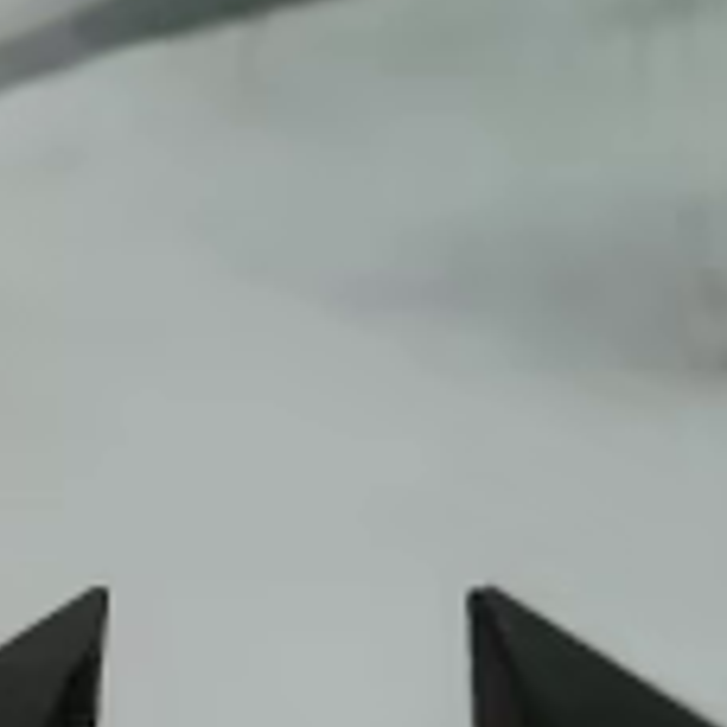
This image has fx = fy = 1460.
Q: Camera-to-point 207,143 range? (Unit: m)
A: 0.248 m.
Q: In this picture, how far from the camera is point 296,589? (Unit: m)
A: 0.263 m.
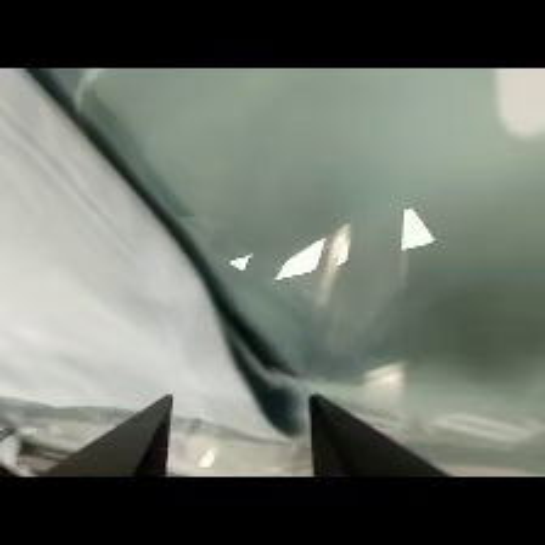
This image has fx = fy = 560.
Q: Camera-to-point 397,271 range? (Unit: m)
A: 0.130 m.
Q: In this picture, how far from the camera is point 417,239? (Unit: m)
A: 0.120 m.
